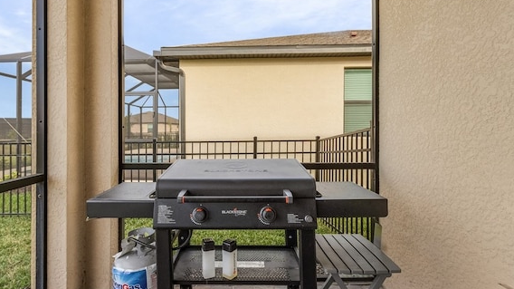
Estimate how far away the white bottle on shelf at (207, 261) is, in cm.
152.9
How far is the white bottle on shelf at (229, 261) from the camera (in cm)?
151.2
